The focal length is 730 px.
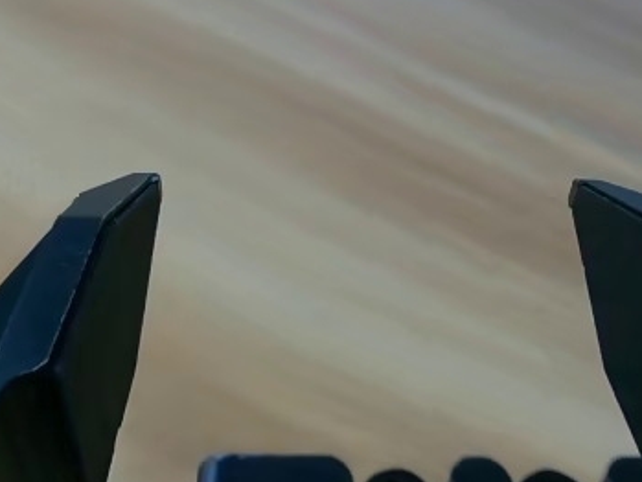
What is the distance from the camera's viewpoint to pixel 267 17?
44.1cm

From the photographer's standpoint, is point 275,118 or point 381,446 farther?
point 275,118

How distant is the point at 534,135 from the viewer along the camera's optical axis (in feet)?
1.433

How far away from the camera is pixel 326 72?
41.7 cm

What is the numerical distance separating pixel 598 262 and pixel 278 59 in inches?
12.49

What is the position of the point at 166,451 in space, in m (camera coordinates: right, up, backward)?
(-0.049, -0.066, -0.234)

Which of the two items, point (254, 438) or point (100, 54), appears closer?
point (254, 438)

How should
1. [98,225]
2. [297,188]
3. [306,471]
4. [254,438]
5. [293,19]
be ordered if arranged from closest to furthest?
[306,471] < [98,225] < [254,438] < [297,188] < [293,19]

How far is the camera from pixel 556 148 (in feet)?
1.423

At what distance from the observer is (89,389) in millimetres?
90

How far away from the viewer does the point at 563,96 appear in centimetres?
48.5

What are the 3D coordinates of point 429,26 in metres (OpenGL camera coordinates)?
(0.076, 0.150, -0.499)

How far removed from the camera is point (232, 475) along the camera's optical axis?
64 millimetres

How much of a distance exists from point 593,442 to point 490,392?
0.042 m

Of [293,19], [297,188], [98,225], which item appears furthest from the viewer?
[293,19]

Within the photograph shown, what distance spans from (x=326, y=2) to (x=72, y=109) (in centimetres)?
21.6

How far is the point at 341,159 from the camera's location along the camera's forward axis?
1.194 ft

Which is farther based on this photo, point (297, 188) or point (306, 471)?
point (297, 188)

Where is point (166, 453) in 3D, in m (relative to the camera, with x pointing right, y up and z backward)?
(-0.048, -0.066, -0.234)

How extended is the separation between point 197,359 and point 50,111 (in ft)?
0.469

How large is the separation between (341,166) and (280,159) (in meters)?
0.031

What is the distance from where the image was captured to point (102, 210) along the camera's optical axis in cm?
10.1

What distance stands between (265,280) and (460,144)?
166 millimetres
